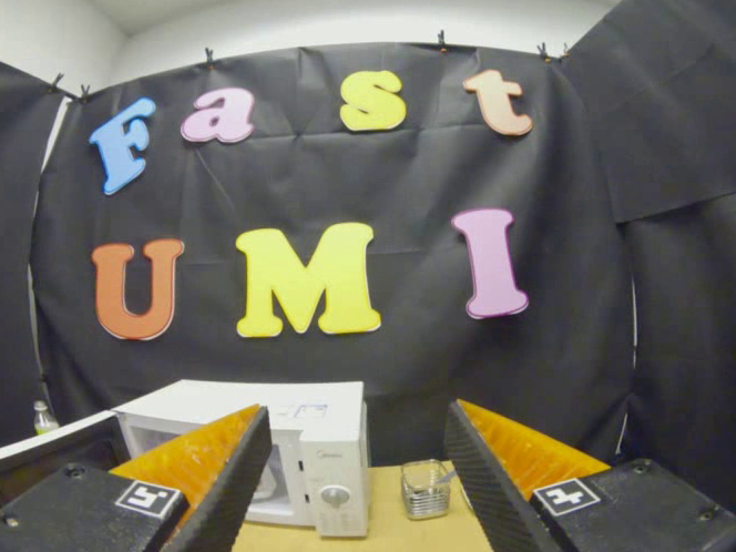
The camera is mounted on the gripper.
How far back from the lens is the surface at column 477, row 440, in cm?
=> 11.4 cm
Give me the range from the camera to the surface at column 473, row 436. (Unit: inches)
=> 4.6 in
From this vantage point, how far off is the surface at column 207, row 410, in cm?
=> 50.1 cm
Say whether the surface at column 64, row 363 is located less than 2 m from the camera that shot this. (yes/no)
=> Yes
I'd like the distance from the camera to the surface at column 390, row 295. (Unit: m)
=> 0.869 m
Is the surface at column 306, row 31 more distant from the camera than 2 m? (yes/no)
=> No
